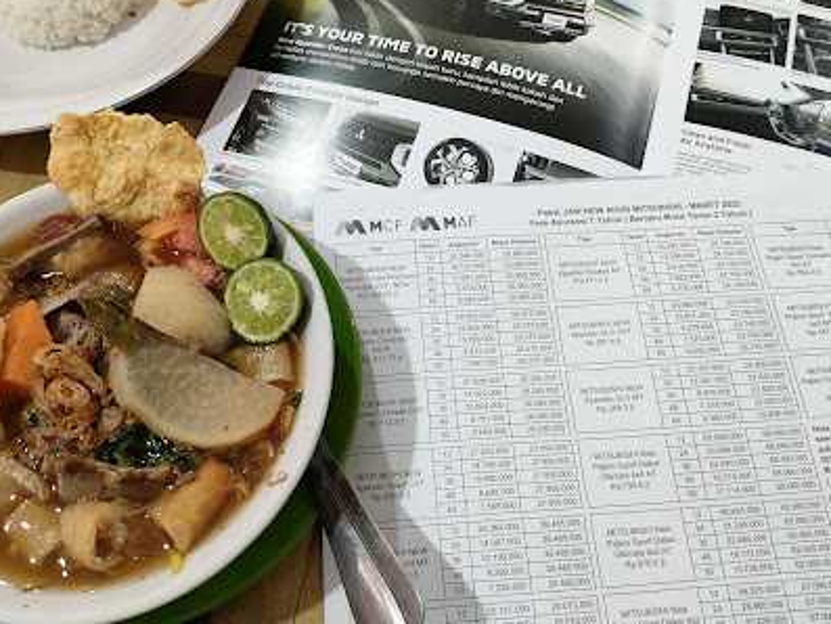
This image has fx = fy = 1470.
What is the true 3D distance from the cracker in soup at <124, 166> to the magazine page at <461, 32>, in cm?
18.3cm.
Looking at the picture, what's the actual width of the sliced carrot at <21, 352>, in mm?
16mm.
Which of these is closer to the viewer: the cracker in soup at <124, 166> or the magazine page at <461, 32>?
The cracker in soup.
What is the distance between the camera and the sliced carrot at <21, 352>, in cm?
49.4cm.
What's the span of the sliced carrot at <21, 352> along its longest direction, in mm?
35mm.
